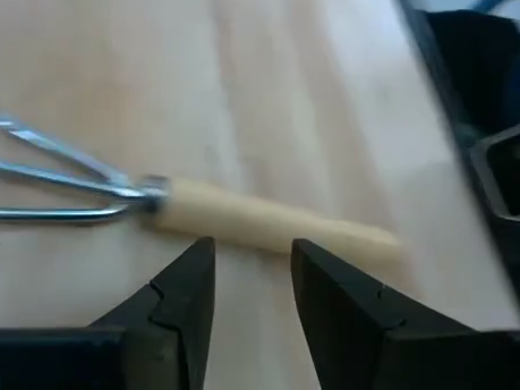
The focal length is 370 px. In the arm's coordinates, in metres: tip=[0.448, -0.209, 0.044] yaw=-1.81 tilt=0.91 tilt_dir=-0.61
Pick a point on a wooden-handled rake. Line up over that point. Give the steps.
Wooden-handled rake: pixel (252, 222)
Spot straight below the gripper: (228, 268)
Gap right in the picture: about 0.004 m
Gap up in the picture: about 0.013 m
Picture right, in the arm's axes = (cos(yaw), sin(yaw)) = (cos(-1.81), sin(-1.81)) = (-0.237, -0.972)
Picture up, in the arm's axes = (-sin(yaw), cos(yaw)) = (0.972, -0.237)
Move = gap right * picture right + gap up * picture up = 0.004 * (-0.237, -0.972) + 0.013 * (0.972, -0.237) = (0.012, -0.007) m
Goal = tip + move = (0.448, -0.209) + (0.012, -0.007) = (0.460, -0.216) m
Length of the move = sqrt(0.012^2 + (-0.007)^2) = 0.014 m
Lined up already (within 0.02 m)? 0.014 < 0.02, so yes
